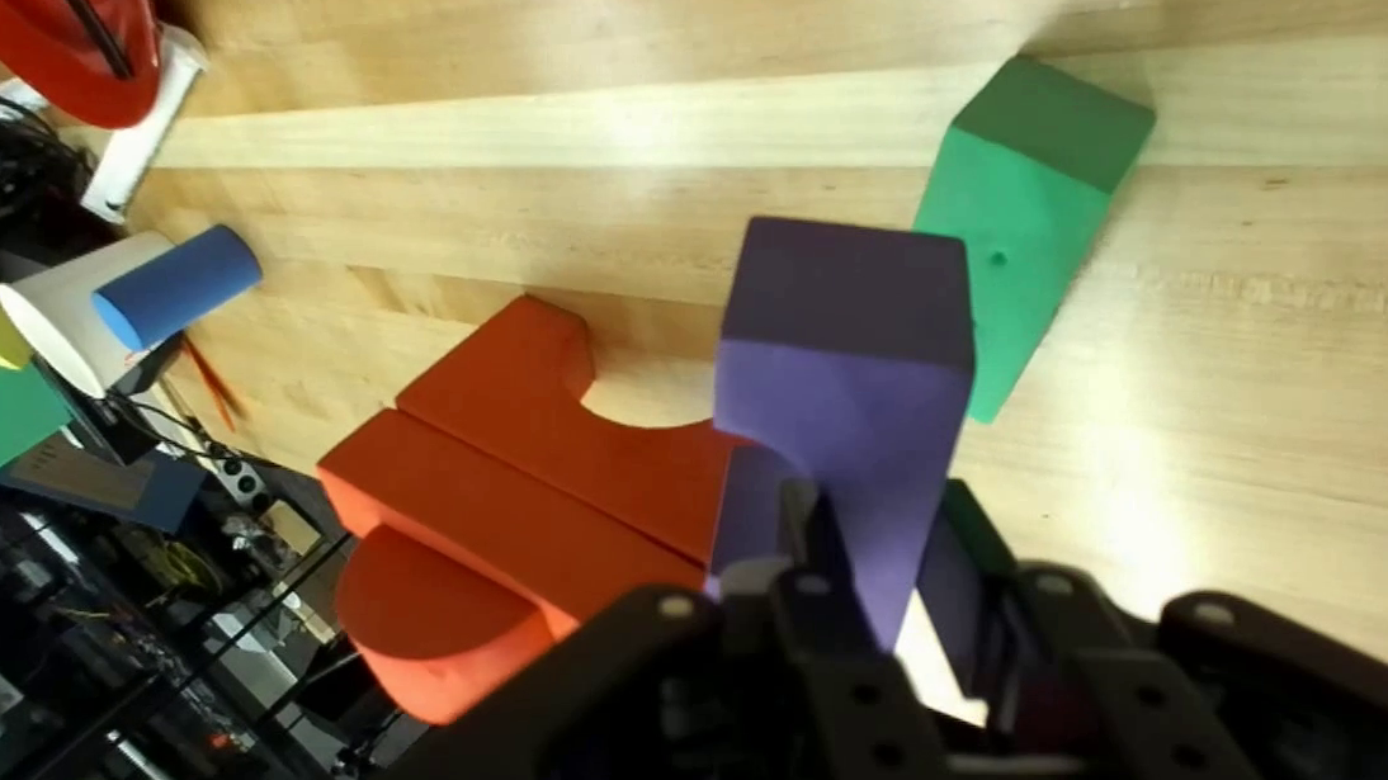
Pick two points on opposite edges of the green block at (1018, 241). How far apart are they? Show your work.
Real size ≈ 3.8 cm
Edge pixels: (923, 192), (1079, 273)
Apparent size = √((1079 - 923)² + (273 - 192)²) = 176 px
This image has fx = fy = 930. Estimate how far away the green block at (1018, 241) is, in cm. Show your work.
Distance = focal length · real size / apparent size = 930 · 3.8 / 176 = 20.1 cm
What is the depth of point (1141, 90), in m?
0.204
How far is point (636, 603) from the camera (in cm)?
11.9
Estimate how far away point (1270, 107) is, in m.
0.193
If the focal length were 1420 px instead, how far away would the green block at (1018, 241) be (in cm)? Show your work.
Distance = focal length · real size / apparent size = 1420 · 3.8 / 176 = 30.7 cm
